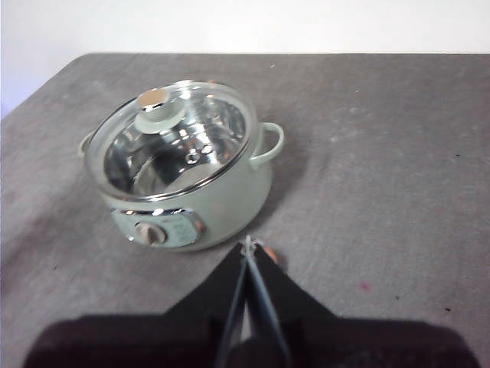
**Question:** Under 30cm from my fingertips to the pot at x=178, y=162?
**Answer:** No

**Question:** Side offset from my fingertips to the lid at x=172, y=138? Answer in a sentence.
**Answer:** Lining my fingers up with the lid at x=172, y=138 takes a sideways move of 12.2cm to the left.

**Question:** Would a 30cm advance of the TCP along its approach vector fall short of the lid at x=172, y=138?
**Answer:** Yes

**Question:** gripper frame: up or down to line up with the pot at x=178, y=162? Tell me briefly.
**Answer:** Move down.

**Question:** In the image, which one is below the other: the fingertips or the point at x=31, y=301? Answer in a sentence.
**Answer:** In the image, the point at x=31, y=301 is below the fingertips.

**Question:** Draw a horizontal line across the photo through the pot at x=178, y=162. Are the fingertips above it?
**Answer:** No.

